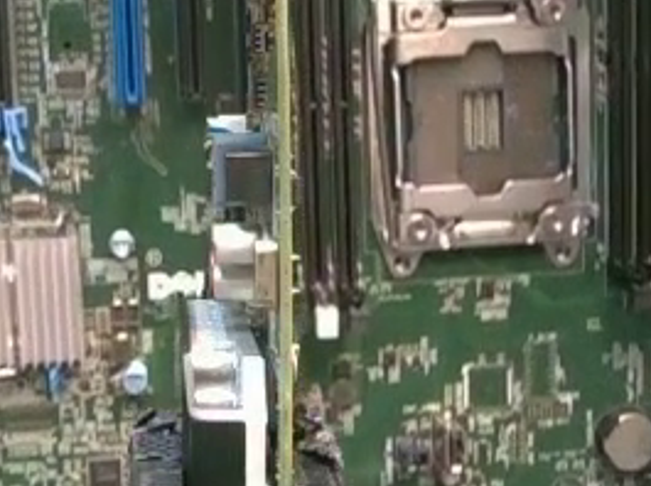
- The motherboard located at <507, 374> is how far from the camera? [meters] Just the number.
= 0.349
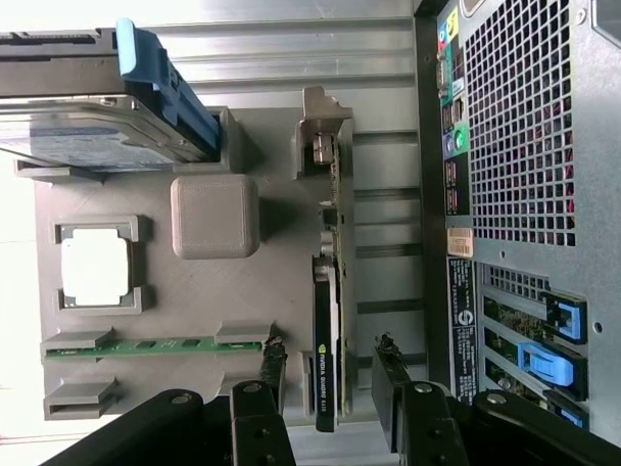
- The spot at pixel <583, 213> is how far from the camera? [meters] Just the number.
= 0.139
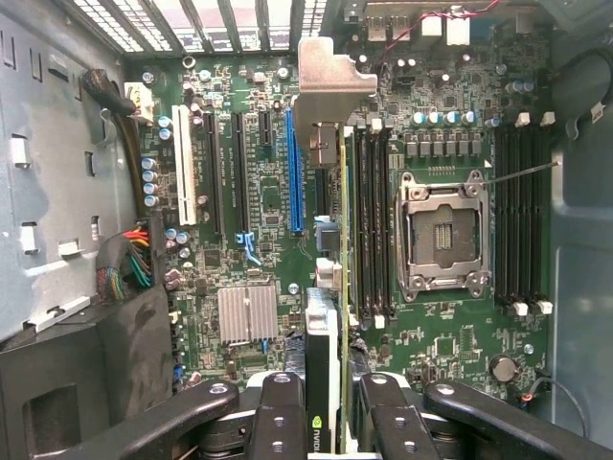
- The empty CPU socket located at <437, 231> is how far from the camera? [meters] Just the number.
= 0.299
